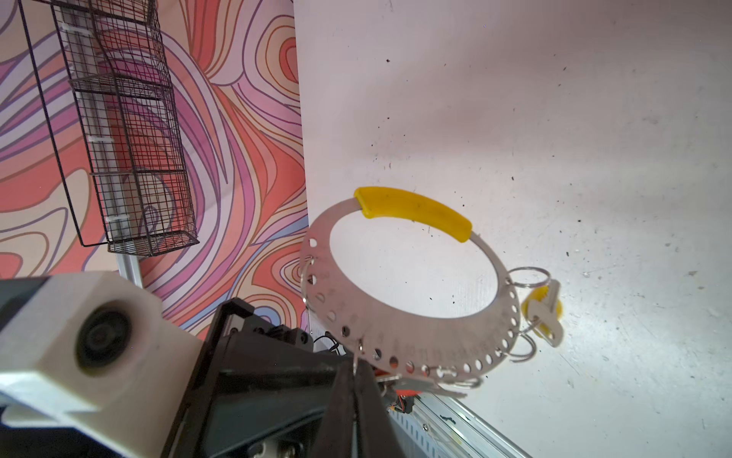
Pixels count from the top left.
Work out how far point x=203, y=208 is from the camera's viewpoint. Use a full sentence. Seen from the camera, point x=203, y=208 lies at a depth of 22.4 inches.
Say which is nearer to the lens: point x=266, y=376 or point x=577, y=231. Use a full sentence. Between point x=266, y=376 and point x=577, y=231, the one more in the foreground is point x=266, y=376.
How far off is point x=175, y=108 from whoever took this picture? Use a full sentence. In camera coordinates, point x=175, y=108 has a depth of 20.4 inches.
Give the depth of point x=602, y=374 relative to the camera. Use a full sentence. The camera is separated from point x=602, y=374 by 8.6 inches.
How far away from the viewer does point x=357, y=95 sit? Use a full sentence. In camera coordinates, point x=357, y=95 has a depth of 17.1 inches.
